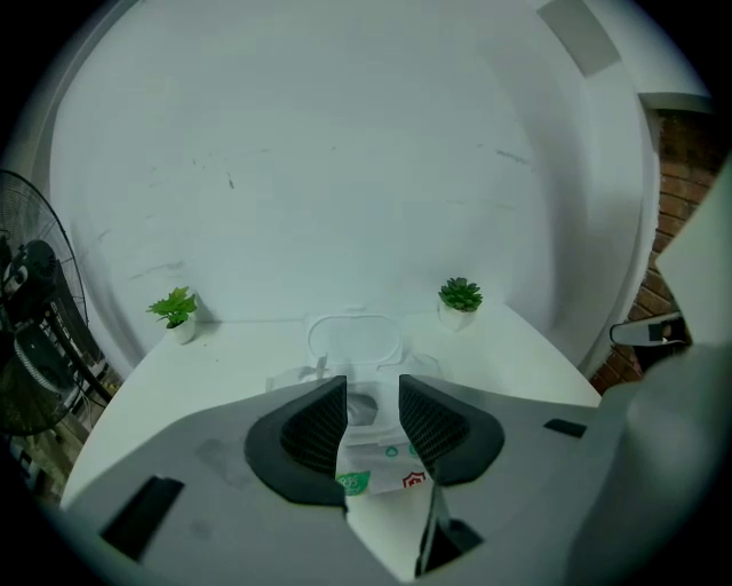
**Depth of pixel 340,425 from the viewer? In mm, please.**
It's roughly 87 mm from the lens.

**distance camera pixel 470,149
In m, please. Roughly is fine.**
0.20 m.

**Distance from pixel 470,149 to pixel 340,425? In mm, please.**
Estimated: 369 mm.

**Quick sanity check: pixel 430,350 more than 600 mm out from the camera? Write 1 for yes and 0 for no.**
0

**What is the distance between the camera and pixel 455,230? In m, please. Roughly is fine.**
The camera is 0.26 m from pixel 455,230.

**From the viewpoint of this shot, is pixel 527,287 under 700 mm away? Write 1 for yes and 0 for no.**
1

